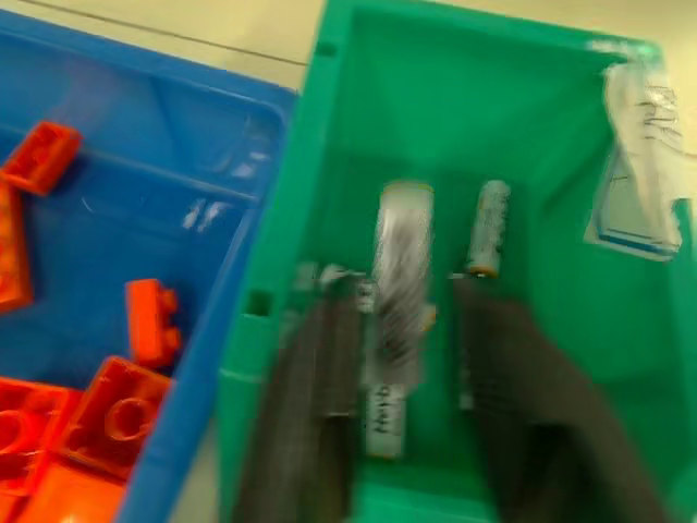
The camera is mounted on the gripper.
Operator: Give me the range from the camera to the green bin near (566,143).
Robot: about 19.0 cm
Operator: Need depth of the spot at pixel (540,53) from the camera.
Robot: about 15.7 cm
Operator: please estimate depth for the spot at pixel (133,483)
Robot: about 10.8 cm
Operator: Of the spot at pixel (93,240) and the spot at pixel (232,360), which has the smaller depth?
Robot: the spot at pixel (232,360)
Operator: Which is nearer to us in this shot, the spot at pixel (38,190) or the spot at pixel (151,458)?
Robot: the spot at pixel (151,458)
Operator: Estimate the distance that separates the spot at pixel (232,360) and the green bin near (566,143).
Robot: about 17.4 cm
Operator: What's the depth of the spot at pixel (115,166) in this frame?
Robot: about 21.1 cm
